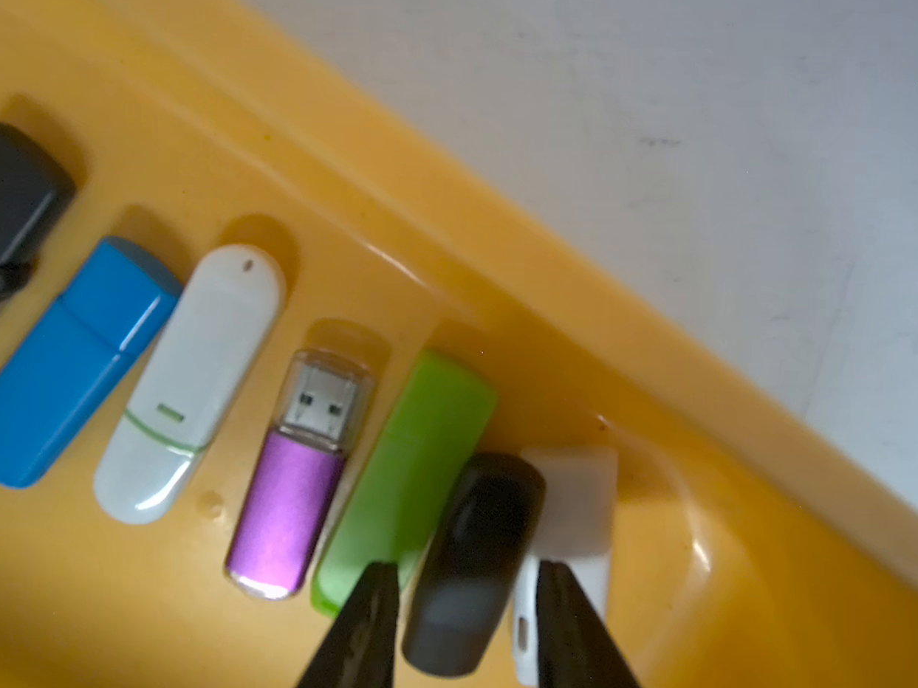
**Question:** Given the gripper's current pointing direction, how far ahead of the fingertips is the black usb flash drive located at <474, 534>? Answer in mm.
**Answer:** Something like 8 millimetres.

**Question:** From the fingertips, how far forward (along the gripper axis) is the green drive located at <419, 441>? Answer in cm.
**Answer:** 1.8 centimetres along the approach axis.

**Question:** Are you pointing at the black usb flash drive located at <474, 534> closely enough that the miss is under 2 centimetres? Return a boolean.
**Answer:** True

